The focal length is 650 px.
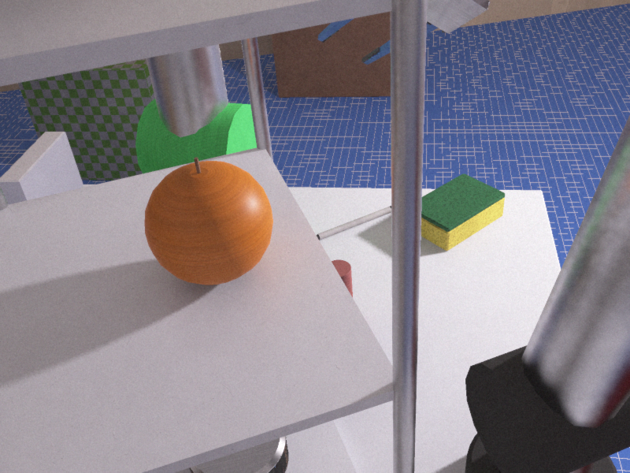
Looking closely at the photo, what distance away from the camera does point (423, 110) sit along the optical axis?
25.4 centimetres

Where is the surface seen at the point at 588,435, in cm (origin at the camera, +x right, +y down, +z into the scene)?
(17.7, 12.9, 42.2)

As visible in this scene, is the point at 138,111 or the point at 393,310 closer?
the point at 393,310

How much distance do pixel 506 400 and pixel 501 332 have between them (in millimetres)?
259

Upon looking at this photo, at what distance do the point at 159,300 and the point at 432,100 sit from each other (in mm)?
2383

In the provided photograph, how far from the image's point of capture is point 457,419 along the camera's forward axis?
601mm

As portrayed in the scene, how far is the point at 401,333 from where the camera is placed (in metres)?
0.323

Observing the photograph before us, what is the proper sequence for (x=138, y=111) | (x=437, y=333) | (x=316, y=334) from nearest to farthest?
(x=316, y=334), (x=437, y=333), (x=138, y=111)

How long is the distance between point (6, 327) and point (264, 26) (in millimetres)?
298

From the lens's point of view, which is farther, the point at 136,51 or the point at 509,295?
the point at 509,295

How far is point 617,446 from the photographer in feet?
1.439

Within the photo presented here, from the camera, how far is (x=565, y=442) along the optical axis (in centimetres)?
41.7

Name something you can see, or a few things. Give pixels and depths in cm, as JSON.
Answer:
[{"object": "pen", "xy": [353, 223], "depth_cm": 84.6}, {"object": "sponge", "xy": [459, 210], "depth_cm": 80.1}]

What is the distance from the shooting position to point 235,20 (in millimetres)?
216

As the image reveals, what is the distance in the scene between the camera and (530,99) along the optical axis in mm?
2601

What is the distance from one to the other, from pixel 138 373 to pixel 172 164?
0.389 metres

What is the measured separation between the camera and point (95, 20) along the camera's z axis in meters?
0.222

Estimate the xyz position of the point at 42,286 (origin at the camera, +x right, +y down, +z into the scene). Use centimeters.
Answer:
(-18.7, 3.4, 44.9)
